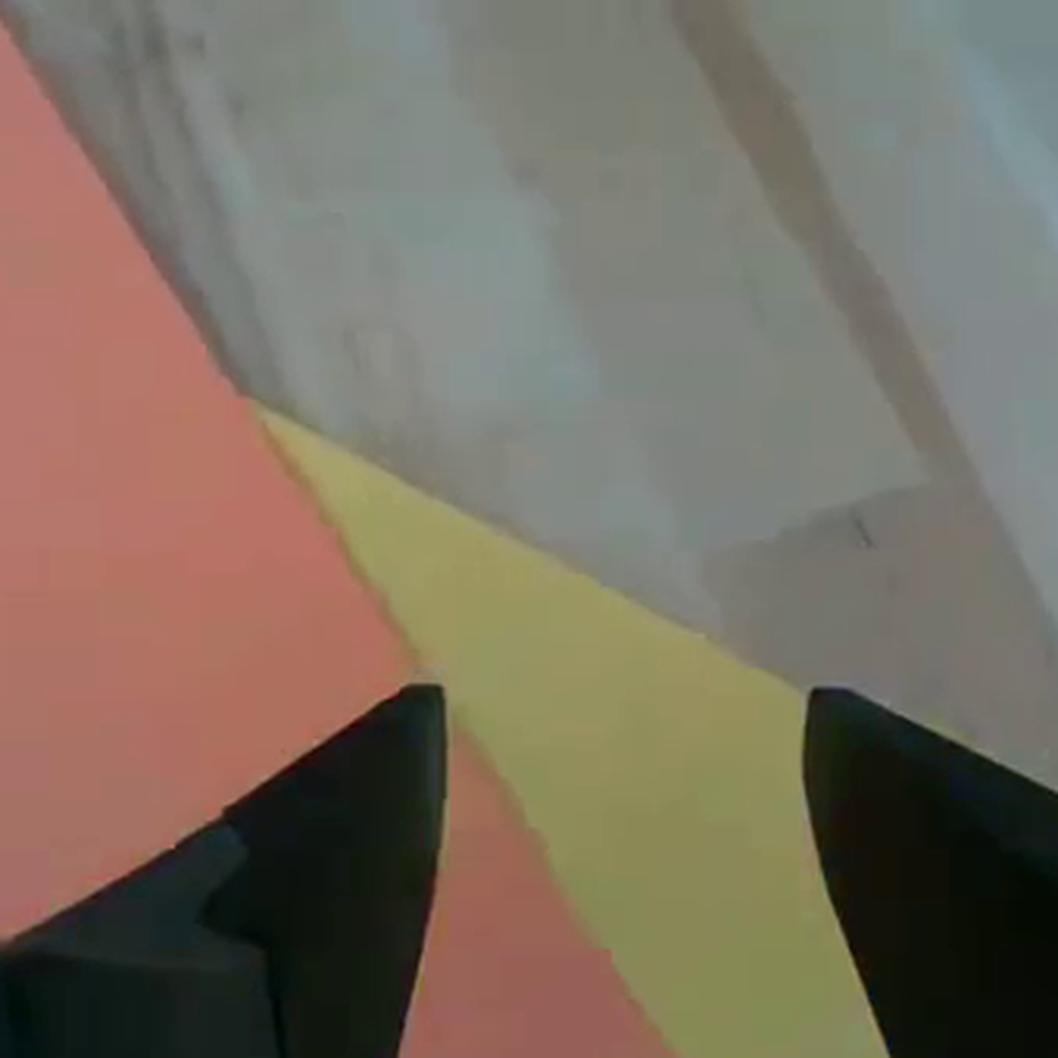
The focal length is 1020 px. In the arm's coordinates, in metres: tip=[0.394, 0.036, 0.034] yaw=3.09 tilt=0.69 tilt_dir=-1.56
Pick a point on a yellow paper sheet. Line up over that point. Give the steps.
Yellow paper sheet: pixel (613, 778)
Where the gripper would land: (633, 784)
Offset right in the image: about -0.003 m
Offset up in the image: about 0.001 m
Image right, in the arm's axes = (cos(yaw), sin(yaw)) = (cos(3.09), sin(3.09)) = (-0.999, 0.052)
Image up, in the arm's axes = (-sin(yaw), cos(yaw)) = (-0.052, -0.999)
Move = offset right * image right + offset up * image up = -0.003 * (-0.999, 0.052) + 0.001 * (-0.052, -0.999) = (0.003, -0.001) m
New position = tip + move = (0.394, 0.036) + (0.003, -0.001) = (0.397, 0.035) m
Distance to move = sqrt(0.003^2 + (-0.001)^2) = 0.003 m
Lined up before the move (within 0.02 m)? 0.003 < 0.02, so yes
